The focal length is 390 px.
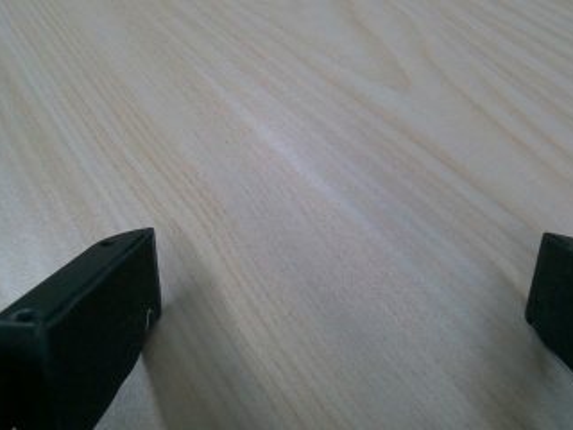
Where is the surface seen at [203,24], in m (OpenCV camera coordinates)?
(-0.032, -0.074, 0.151)

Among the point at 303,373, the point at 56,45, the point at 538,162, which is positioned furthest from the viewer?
the point at 56,45

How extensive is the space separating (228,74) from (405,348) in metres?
0.106

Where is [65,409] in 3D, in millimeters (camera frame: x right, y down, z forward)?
(-30, 26, 54)

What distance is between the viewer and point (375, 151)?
0.120 meters

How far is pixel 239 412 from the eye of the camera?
0.290ft

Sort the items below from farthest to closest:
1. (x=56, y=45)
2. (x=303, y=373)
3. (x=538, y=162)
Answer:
(x=56, y=45)
(x=538, y=162)
(x=303, y=373)

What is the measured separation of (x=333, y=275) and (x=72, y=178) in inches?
3.29

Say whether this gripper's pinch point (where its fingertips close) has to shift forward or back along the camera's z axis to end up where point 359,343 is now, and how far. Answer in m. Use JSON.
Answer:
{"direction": "back", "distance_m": 0.018}

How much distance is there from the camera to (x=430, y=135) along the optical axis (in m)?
0.122

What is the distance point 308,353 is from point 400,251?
36 mm

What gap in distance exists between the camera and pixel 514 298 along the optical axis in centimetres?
9.7

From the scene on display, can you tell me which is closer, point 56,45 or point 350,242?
point 350,242

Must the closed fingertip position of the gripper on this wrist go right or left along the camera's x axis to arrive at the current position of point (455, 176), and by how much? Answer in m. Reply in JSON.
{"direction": "right", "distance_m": 0.037}

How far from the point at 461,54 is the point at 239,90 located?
0.267ft

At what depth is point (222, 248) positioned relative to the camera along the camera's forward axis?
10.7cm

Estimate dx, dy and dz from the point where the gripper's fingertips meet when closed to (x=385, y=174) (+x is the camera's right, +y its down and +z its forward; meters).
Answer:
(0.016, -0.019, 0.004)

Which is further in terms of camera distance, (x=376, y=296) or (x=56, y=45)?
(x=56, y=45)

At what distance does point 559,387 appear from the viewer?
0.087 m

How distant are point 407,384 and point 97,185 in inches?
4.00

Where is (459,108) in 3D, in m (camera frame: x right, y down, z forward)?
(0.058, -0.036, 0.127)

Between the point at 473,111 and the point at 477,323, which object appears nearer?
the point at 477,323

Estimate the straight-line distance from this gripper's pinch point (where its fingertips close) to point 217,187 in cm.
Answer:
3.8

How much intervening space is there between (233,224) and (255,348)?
3.4cm

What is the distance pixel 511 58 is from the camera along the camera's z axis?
0.136 m

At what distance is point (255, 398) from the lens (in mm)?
89

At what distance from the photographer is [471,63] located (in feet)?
0.446
